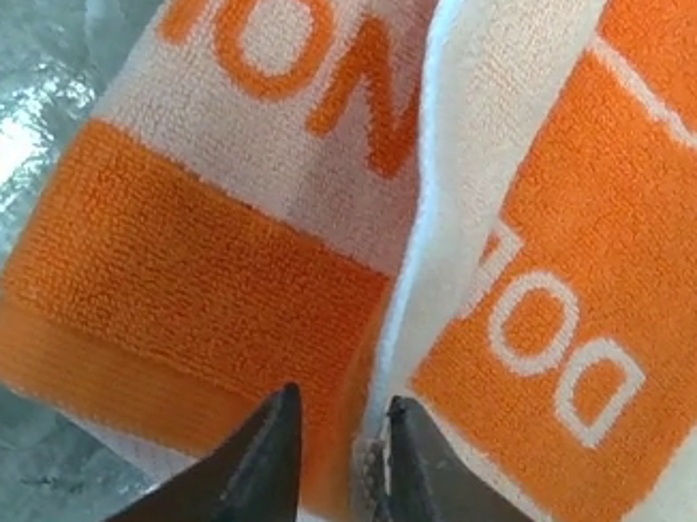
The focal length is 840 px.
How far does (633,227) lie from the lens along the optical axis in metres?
0.21

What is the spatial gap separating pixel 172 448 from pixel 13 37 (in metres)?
0.09

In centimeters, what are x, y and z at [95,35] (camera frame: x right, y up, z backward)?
(-5.3, 4.7, -18.0)

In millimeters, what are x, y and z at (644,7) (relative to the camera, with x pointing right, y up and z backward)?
(73, 62, -206)

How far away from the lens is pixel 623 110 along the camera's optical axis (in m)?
0.21

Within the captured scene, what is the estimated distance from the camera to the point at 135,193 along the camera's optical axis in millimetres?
172

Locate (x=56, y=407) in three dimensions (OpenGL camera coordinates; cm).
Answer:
(-6.0, -3.0, -17.2)

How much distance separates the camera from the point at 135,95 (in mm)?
170

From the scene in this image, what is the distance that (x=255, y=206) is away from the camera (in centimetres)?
18.1

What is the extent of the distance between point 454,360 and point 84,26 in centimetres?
11.2

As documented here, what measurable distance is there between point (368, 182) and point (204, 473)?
0.319 feet

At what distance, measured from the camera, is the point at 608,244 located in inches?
8.34

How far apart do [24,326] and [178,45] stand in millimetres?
64

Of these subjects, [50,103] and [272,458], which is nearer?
[272,458]

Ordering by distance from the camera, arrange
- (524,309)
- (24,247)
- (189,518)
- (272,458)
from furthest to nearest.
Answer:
(524,309)
(24,247)
(272,458)
(189,518)

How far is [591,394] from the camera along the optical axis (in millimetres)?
216

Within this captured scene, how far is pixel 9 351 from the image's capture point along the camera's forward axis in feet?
0.55

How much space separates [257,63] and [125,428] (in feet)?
0.27

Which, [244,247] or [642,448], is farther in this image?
[642,448]

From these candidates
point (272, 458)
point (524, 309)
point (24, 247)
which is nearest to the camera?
point (272, 458)

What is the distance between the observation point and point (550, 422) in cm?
21.4

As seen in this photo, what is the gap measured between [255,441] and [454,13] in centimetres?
9.7

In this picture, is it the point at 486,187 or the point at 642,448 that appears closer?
the point at 486,187
